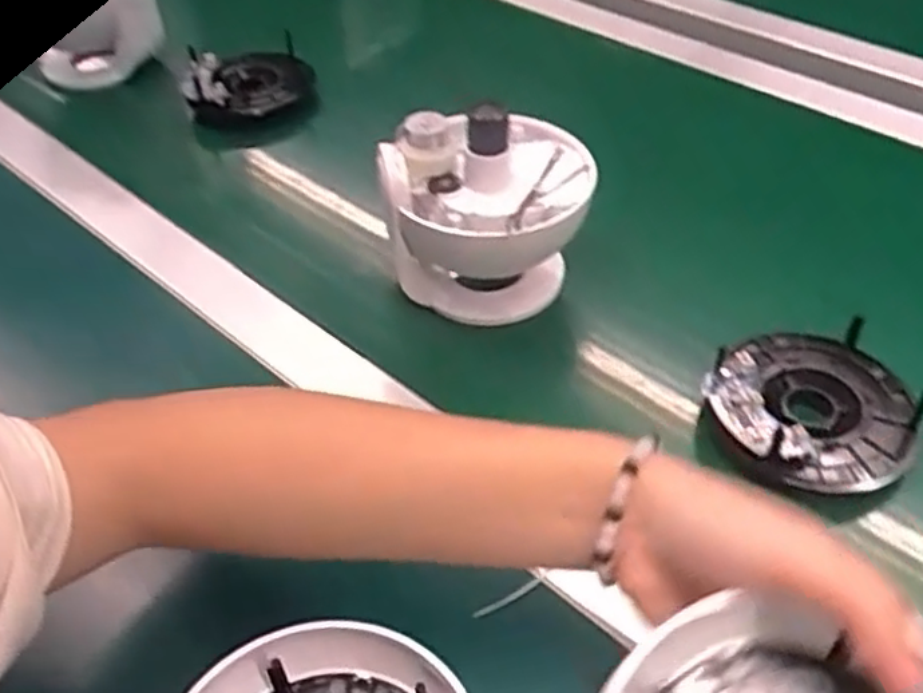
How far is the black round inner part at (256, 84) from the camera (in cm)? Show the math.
Endpoints: (181, 93), (315, 71)
Physical size ≈ 10.5 cm
Size in the image = √((315 - 181)² + (93 - 71)²) = 136 px
Focal length ≈ 900 px
Depth = focal length × physical size / size in the image = 900 × 10.5 / 136 = 69.5 cm
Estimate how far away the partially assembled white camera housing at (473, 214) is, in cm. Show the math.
Endpoints: (378, 173), (598, 173)
Physical size ≈ 12.5 cm
Size in the image = 598 - 378 = 220 px
Depth = focal length × physical size / size in the image = 900 × 12.5 / 220 = 51.1 cm
